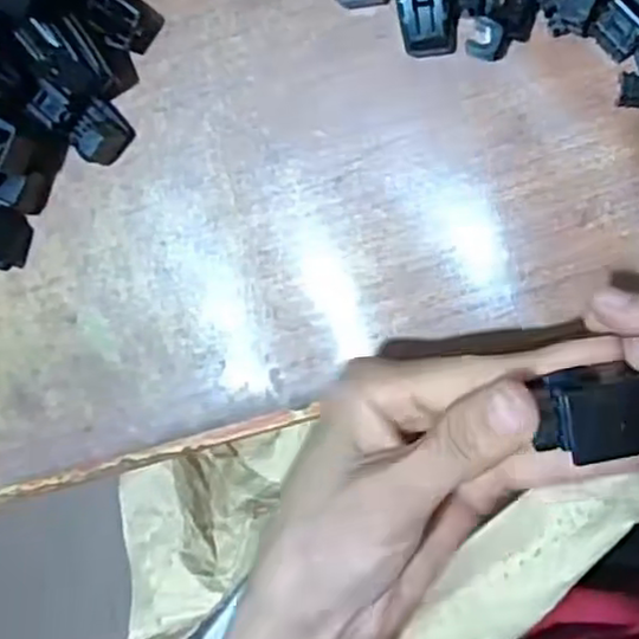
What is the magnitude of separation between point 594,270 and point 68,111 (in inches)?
7.95

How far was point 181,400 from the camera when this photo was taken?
0.309 metres

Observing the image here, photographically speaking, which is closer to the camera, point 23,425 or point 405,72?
point 405,72

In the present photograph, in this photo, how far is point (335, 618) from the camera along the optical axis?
24.2cm

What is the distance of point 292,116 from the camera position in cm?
29.1

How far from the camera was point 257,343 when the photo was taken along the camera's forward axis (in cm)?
30.4

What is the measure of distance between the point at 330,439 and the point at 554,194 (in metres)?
0.120

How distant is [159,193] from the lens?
30.5 centimetres

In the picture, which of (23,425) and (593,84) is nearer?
(593,84)

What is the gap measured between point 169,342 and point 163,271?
0.090 feet

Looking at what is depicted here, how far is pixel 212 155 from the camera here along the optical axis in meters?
0.297

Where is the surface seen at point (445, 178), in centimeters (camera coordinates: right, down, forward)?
(4.7, -5.3, 28.2)

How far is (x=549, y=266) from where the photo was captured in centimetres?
27.8

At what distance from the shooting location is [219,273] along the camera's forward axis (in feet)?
0.996

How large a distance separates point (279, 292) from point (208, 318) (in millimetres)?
30

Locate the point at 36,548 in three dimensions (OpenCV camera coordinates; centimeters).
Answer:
(-35.7, 28.3, 107.3)

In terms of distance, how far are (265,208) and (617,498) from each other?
17.3 centimetres

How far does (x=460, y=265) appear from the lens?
285mm

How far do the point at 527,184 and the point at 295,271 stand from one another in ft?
0.304

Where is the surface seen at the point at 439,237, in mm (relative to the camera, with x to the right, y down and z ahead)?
(45, -31, 285)

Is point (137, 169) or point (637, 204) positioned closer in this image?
point (637, 204)
